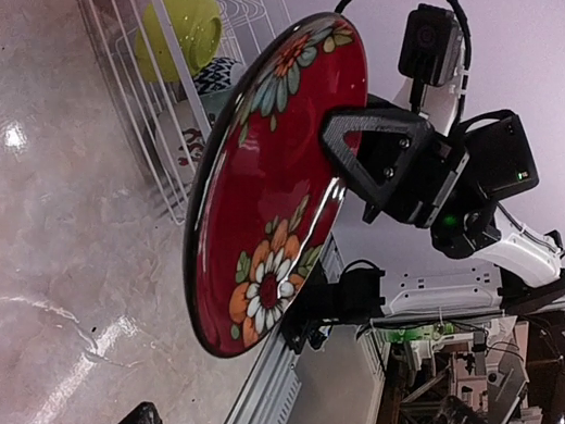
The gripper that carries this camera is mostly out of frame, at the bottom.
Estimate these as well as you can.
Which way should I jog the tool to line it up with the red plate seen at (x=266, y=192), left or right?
left
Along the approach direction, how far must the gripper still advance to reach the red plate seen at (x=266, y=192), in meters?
0.10
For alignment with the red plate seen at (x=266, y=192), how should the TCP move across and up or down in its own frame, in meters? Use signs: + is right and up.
(-0.01, 0.03)
